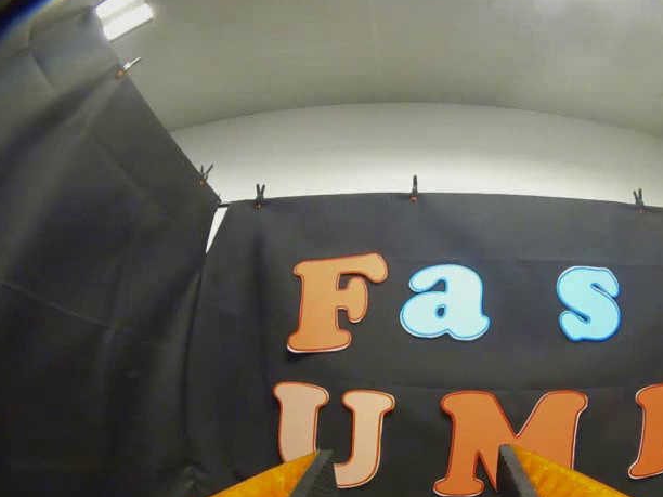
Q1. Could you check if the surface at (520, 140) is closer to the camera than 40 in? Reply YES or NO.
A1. NO

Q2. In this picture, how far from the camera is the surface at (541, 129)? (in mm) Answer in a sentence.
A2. The camera sees the surface at (541, 129) at a depth of 2082 mm.

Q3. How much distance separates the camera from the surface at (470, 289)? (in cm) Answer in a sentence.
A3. The estimated depth of the surface at (470, 289) from the camera is 82.0 cm.

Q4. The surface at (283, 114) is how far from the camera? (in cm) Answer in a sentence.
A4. In this image, the depth of the surface at (283, 114) is roughly 268.2 cm.

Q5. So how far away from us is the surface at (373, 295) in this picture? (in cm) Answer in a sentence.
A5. Looking through the camera, the surface at (373, 295) is about 90.8 cm away.

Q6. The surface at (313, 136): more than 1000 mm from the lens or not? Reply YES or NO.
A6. YES

